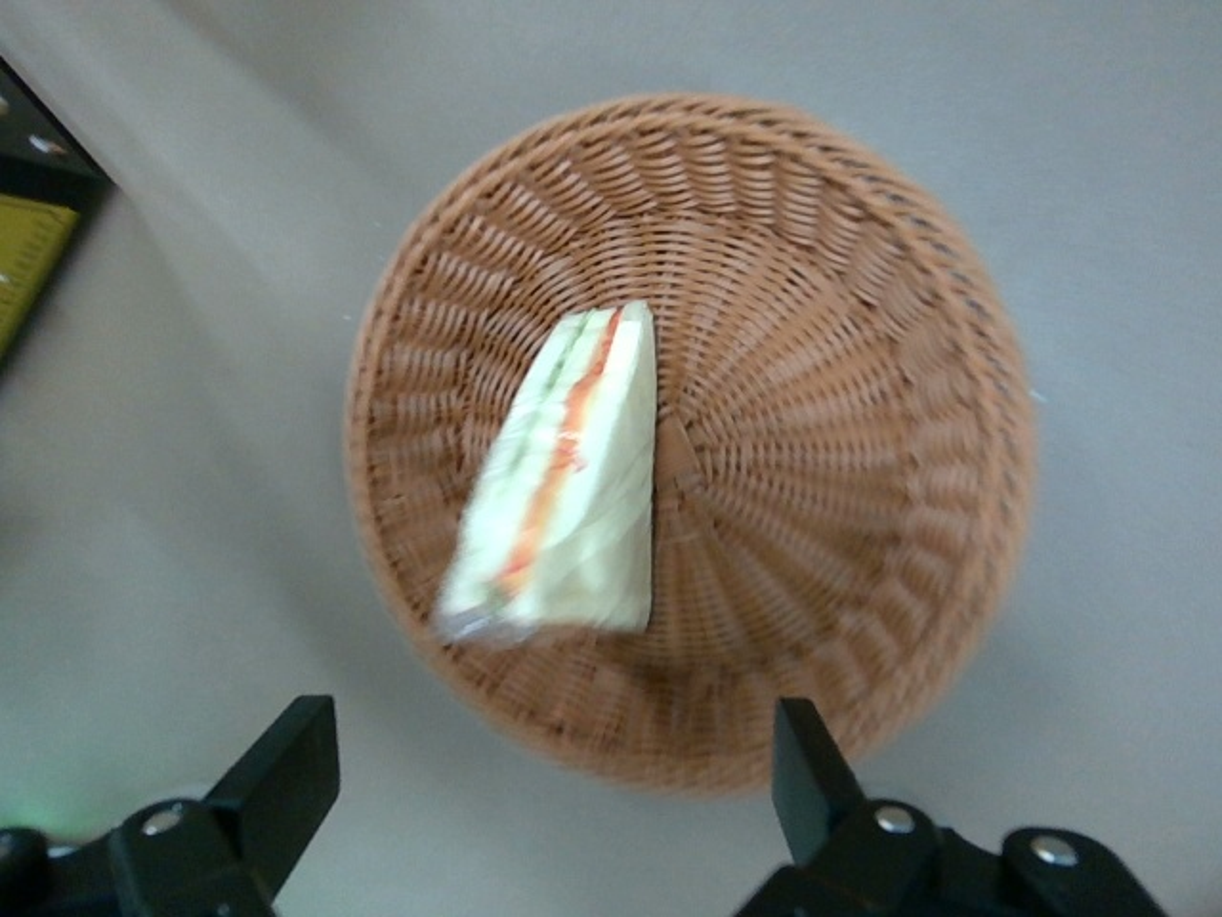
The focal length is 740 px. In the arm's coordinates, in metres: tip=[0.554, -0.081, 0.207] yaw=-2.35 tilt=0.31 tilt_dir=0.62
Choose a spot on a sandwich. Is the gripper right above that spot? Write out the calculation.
Sandwich: pixel (573, 469)
Where the gripper would land: (714, 533)
Error right in the image ≈ -0.035 m
Error up in the image ≈ 0.040 m
Image right, in the arm's axes = (cos(yaw), sin(yaw)) = (cos(-2.35), sin(-2.35)) = (-0.703, -0.711)
Image up, in the arm's axes = (-sin(yaw), cos(yaw)) = (0.711, -0.703)
Move = error right × image right + error up × image up = -0.035 × (-0.703, -0.711) + 0.040 × (0.711, -0.703) = (0.053, -0.003) m
New position = tip + move = (0.554, -0.081) + (0.053, -0.003) = (0.607, -0.084) m
Distance to move = √(0.053² + (-0.003)²) = 0.053 m
Lined up (within 0.02 m)? 0.053 ≥ 0.02, so no
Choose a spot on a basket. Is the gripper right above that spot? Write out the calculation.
Basket: pixel (841, 421)
Where the gripper would land: (714, 533)
Error right in the image ≈ 0.057 m
Error up in the image ≈ 0.053 m
Image right, in the arm's axes = (cos(yaw), sin(yaw)) = (cos(-2.35), sin(-2.35)) = (-0.703, -0.711)
Image up, in the arm's axes = (-sin(yaw), cos(yaw)) = (0.711, -0.703)
Move = error right × image right + error up × image up = 0.057 × (-0.703, -0.711) + 0.053 × (0.711, -0.703) = (-0.002, -0.078) m
New position = tip + move = (0.554, -0.081) + (-0.002, -0.078) = (0.552, -0.159) m
Distance to move = √((-0.002)² + (-0.078)²) = 0.078 m
Lined up (within 0.02 m)? 0.078 ≥ 0.02, so no
